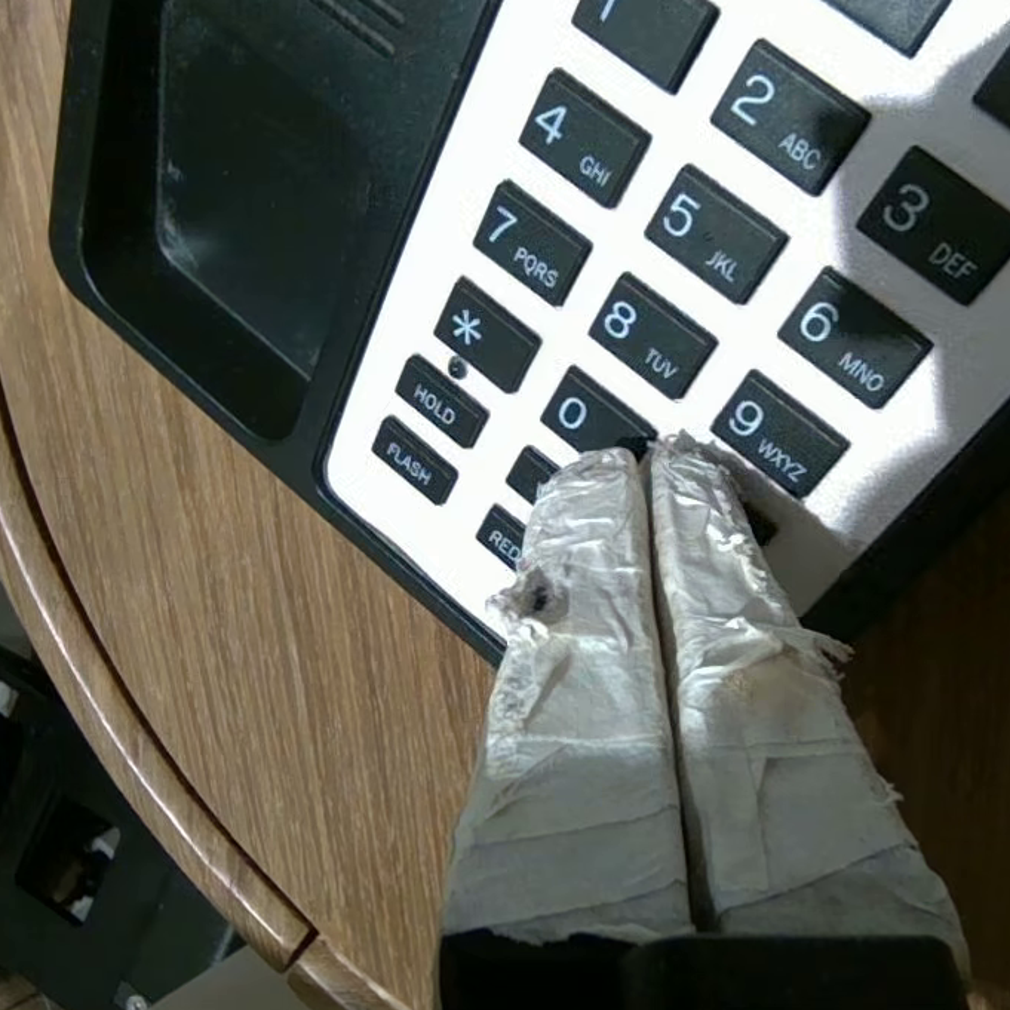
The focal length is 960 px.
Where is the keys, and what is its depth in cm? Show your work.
Pixel: (711, 239)
Opposite edges: (664, 198), (766, 272)
Apparent size = sqrt((766 - 664)^2 + (272 - 198)^2) = 126 px
Physical size: about 1.5 cm
Depth = focal length * physical size / apparent size = 960 * 1.5 / 126 = 11.4 cm
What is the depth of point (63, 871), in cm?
52.3
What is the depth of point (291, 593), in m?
0.217
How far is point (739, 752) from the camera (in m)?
0.083
